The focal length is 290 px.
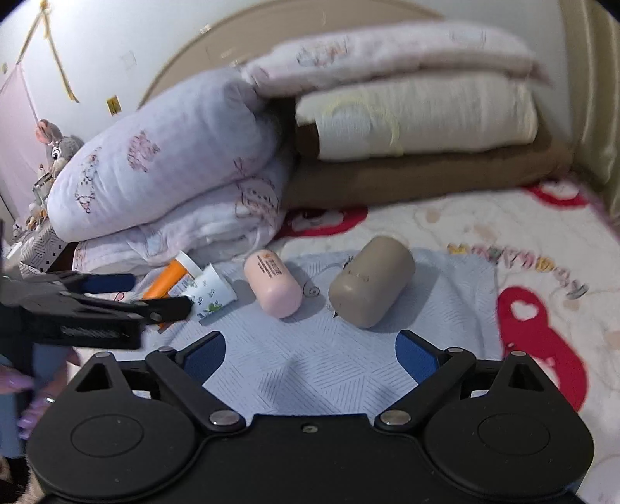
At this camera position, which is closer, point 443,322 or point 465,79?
point 443,322

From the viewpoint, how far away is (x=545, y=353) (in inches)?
10.17

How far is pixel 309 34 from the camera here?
2.124ft

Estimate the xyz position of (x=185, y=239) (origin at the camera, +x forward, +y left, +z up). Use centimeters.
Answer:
(52.0, 24.4, 5.6)

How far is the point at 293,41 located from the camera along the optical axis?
52.2cm

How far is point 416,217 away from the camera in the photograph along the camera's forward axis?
51.0cm

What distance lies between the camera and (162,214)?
53.2 centimetres

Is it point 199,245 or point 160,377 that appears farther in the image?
point 199,245

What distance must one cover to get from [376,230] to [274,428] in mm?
490

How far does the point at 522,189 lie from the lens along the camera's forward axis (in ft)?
1.522

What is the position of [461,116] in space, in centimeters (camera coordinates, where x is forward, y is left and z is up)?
(40.3, -26.1, 26.4)

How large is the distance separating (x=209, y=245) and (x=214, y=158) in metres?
0.173

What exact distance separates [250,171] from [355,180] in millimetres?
200

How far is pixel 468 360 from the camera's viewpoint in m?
0.080

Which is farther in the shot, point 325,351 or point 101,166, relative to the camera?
point 101,166

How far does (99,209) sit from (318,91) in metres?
0.508

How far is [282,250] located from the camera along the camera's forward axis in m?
0.538
